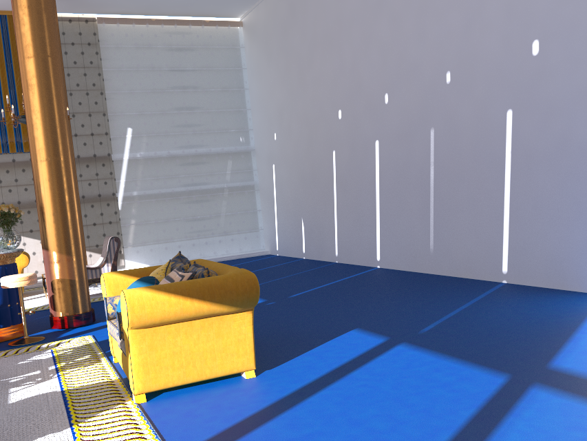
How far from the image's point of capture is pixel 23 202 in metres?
13.2

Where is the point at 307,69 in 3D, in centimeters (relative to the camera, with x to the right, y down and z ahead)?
(27, -300, 1218)

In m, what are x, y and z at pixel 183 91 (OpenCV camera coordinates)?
(-2.60, -3.03, 14.50)

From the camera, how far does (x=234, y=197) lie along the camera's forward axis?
15005mm

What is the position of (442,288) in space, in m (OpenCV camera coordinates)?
(1.92, 0.87, 7.84)

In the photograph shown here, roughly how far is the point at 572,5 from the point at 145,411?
19.0ft

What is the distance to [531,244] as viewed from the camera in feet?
24.0

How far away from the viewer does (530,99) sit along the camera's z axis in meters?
7.10

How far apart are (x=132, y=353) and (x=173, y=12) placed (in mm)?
11504

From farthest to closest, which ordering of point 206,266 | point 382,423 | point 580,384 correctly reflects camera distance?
point 206,266
point 580,384
point 382,423

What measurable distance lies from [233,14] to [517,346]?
12008 millimetres

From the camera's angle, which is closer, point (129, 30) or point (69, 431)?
point (69, 431)

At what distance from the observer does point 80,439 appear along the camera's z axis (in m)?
3.75

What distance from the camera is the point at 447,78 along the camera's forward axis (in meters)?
8.38

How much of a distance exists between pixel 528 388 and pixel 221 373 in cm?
218

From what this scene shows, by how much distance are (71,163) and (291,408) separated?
511 centimetres

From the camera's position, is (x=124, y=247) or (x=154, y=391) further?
(x=124, y=247)

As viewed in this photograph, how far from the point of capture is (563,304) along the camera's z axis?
6196 mm

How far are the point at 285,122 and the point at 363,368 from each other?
30.8 feet

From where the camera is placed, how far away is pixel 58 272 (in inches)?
299

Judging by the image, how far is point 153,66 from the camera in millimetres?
14214

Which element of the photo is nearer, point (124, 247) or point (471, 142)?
point (471, 142)

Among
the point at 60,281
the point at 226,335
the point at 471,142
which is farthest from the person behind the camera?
the point at 471,142
